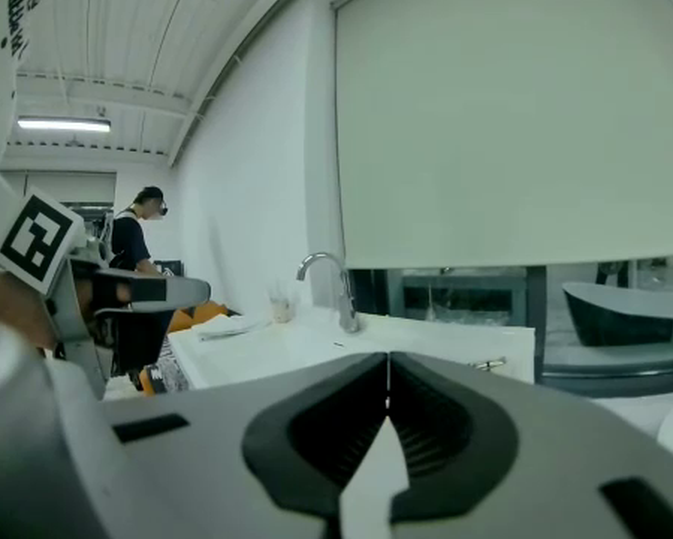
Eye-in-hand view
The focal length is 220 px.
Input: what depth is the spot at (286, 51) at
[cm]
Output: 93.0 centimetres
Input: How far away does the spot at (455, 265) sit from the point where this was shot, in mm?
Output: 670 millimetres
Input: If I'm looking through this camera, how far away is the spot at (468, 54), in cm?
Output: 45.5 centimetres
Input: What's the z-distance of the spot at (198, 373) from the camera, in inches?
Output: 21.9 inches
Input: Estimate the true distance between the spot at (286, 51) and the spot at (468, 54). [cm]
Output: 100.0 centimetres
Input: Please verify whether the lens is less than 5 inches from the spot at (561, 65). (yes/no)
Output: No
